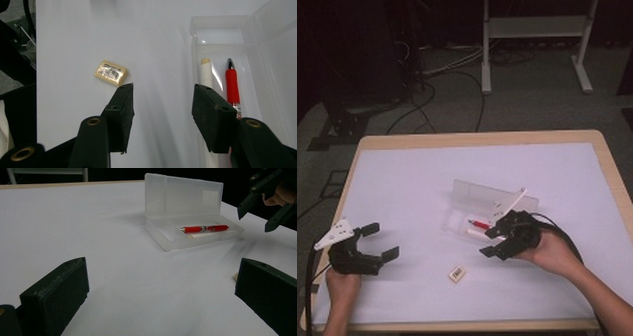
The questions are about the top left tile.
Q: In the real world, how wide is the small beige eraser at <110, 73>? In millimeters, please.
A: Best guess: 23 millimeters.
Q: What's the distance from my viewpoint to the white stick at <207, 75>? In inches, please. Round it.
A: I'd say 6 inches.
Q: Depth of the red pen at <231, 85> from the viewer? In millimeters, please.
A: Close to 161 millimeters.
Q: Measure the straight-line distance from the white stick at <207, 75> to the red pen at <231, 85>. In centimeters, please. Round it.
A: Approximately 3 centimeters.
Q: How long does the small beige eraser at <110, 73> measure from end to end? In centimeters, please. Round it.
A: My estimate is 3 centimeters.
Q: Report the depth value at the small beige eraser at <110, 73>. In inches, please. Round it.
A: The small beige eraser at <110, 73> sits about 7 inches away.
